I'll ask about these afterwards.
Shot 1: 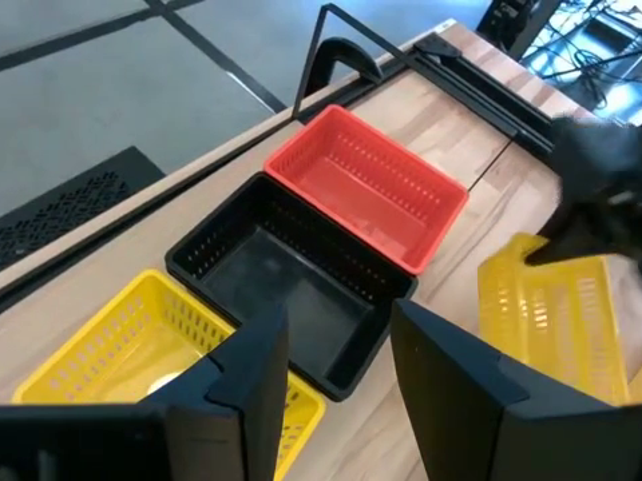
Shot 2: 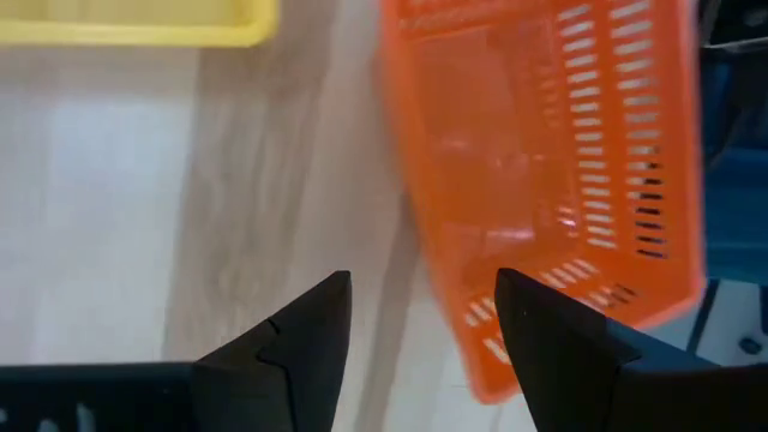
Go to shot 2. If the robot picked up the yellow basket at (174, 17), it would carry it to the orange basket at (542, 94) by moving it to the right in the frame.
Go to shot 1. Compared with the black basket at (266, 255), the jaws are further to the right in the image.
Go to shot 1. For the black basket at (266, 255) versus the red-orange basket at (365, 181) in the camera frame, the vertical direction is down.
